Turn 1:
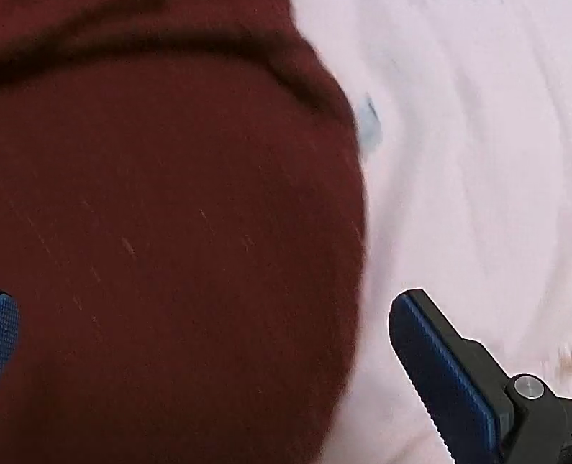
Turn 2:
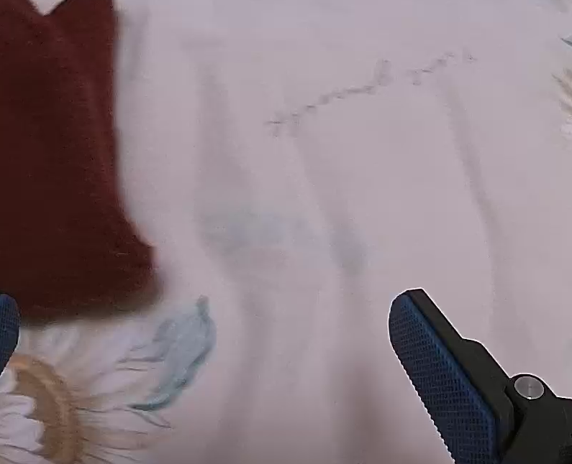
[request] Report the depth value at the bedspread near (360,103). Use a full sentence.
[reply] The camera sees the bedspread near (360,103) at a depth of 23.0 centimetres.
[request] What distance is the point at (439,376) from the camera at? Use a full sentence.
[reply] The range from the camera to the point at (439,376) is 9.4 centimetres.
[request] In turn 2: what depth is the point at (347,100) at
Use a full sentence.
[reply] Measured from the camera, the point at (347,100) is 23.0 centimetres away.
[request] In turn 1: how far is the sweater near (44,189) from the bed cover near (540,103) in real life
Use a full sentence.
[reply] Going straight from the bed cover near (540,103) to the sweater near (44,189) covers 29.1 centimetres.
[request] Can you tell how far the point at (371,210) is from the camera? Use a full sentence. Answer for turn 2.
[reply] The photo places the point at (371,210) at a depth of 20.7 centimetres.
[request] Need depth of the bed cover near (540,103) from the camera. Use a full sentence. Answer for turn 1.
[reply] The camera is separated from the bed cover near (540,103) by 24.6 centimetres.
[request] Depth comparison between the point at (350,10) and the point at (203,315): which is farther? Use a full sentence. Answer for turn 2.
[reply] Depth comparison of the point at (350,10) and the point at (203,315): the farther is the point at (350,10).
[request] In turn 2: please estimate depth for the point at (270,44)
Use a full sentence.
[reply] From where the picture was taken, the point at (270,44) is about 24.5 centimetres away.
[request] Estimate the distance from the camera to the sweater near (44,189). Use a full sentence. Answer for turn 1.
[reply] The camera is separated from the sweater near (44,189) by 17.8 centimetres.
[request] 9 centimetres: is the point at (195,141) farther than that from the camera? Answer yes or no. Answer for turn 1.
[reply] yes
